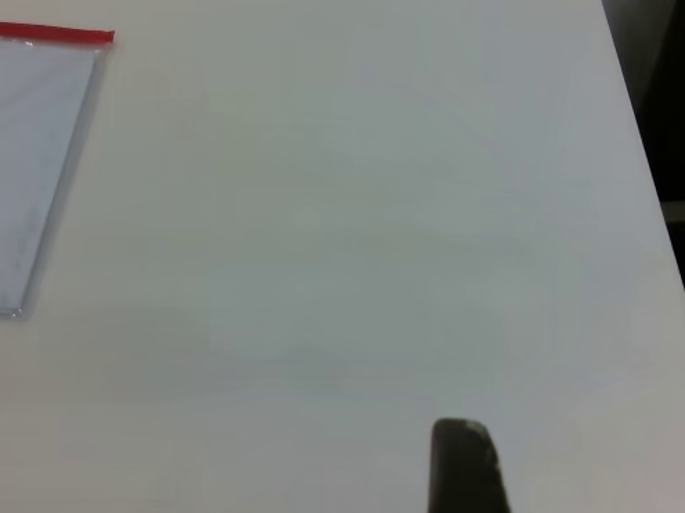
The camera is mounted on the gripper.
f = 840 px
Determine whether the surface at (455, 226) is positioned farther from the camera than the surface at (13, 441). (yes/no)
Yes

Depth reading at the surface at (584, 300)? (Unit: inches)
Roughly 21.1 inches

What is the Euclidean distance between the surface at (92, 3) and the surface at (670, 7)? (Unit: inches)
Roughly 23.7 inches

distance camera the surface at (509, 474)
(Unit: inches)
Roughly 18.6 inches

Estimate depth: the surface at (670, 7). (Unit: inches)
Roughly 35.4 inches

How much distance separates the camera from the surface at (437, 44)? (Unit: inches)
Roughly 25.3 inches

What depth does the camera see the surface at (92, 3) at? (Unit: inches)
Roughly 24.8 inches

